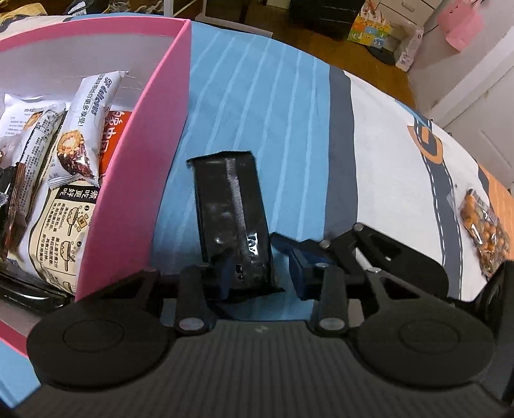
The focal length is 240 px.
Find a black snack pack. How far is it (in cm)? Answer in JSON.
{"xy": [233, 225], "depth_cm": 18.0}
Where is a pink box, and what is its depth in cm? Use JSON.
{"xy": [125, 45], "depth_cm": 13.6}
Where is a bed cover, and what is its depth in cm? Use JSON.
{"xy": [341, 154], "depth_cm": 24.2}
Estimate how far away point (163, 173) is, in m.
0.168
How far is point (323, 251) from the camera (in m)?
0.160
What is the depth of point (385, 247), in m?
0.145
